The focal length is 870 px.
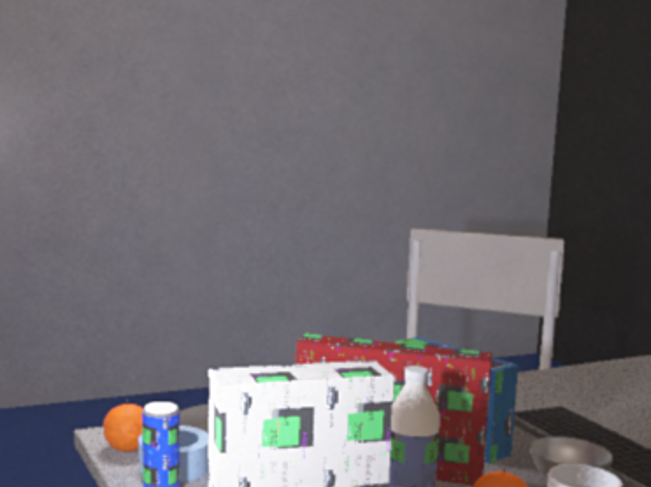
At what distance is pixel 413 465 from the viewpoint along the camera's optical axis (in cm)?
119.5

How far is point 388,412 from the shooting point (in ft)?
2.99

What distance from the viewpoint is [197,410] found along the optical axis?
155.1 centimetres

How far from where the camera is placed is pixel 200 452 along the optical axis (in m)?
1.30

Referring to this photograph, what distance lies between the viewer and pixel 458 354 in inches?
52.35

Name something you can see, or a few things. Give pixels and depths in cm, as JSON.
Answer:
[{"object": "keyboard", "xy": [629, 454], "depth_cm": 144.7}, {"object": "bottle", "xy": [414, 435], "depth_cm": 118.9}, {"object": "can", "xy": [160, 452], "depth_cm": 120.6}]

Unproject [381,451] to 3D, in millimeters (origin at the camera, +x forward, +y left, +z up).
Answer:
(917, -58, -219)

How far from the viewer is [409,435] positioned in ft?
3.90

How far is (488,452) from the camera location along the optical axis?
55.89 inches

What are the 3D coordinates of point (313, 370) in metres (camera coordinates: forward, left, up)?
(0.913, 0.013, -0.135)

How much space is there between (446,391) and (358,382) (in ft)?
1.50

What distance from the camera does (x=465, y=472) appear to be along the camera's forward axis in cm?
133.3
